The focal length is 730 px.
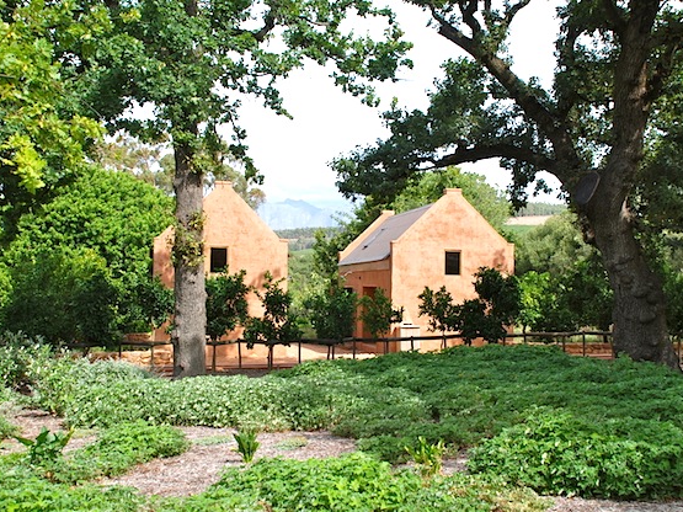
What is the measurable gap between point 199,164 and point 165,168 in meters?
39.5

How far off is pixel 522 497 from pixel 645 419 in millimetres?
2558

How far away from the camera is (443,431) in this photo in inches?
319

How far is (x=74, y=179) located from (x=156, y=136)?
5.84 feet

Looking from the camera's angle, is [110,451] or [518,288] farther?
[518,288]

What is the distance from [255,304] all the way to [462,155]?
11.5 m

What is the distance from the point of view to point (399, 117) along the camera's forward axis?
55.3 ft

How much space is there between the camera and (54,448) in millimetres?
6786

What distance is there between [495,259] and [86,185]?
16.7 m

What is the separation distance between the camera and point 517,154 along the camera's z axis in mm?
17075

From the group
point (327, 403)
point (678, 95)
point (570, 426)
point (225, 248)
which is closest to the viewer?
point (570, 426)

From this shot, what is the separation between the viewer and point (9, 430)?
9541mm

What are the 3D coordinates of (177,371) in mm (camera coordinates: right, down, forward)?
(-3444, 2421, 15332)

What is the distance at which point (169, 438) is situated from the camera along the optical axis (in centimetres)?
826

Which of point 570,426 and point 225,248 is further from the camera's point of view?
point 225,248

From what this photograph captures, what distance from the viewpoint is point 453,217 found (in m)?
28.6

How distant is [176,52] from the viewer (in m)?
14.1

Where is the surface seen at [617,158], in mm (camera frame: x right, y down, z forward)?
(5532, -1964, 14788)

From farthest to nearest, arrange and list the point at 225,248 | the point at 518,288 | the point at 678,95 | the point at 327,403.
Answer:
1. the point at 225,248
2. the point at 518,288
3. the point at 678,95
4. the point at 327,403

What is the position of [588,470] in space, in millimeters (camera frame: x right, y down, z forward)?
(2083, 1809, 6202)

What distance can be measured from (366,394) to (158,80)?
686 centimetres

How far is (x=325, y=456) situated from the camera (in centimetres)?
803

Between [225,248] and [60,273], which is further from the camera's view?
[225,248]
